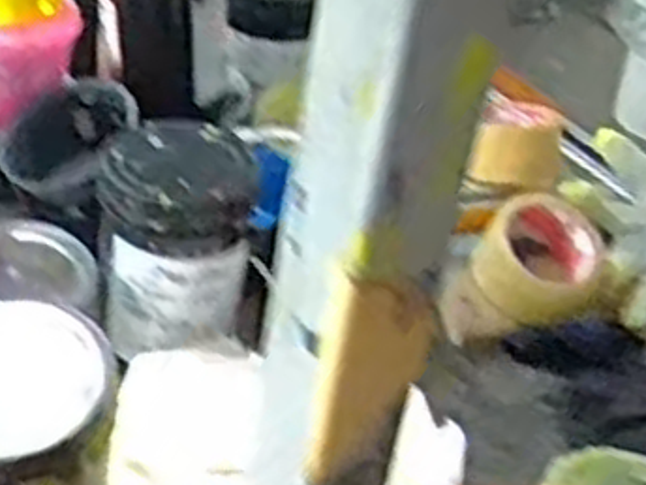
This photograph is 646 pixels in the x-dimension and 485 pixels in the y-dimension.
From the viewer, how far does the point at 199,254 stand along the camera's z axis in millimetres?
828

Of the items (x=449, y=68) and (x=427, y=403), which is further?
(x=427, y=403)

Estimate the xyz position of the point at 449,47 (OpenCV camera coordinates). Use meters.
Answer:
(0.026, -0.040, 0.250)

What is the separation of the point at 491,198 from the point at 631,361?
17.9 centimetres

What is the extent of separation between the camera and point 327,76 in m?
0.264

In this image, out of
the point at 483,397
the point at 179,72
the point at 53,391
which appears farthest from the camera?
the point at 179,72

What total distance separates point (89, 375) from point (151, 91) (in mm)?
465

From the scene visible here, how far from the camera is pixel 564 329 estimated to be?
99.3 cm

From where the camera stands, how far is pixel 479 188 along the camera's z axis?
105.3 cm

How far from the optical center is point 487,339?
1001mm

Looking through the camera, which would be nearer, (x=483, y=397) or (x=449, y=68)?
(x=449, y=68)

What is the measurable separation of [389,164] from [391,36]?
29mm

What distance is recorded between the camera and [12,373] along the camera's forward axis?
0.645 metres

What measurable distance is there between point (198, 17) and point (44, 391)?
45.7 centimetres

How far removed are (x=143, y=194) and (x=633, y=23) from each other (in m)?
2.043

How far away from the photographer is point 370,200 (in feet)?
0.864

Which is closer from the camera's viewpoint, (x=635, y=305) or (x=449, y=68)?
(x=449, y=68)

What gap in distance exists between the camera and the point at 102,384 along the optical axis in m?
0.655

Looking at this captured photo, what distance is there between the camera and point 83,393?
64.4 cm

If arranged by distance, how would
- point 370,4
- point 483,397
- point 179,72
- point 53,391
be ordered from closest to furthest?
point 370,4, point 53,391, point 483,397, point 179,72

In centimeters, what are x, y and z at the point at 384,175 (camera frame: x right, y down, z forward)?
(1.3, -1.4, 26.0)

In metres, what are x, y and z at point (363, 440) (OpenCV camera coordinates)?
(0.010, 0.050, 0.310)

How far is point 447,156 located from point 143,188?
0.577 meters
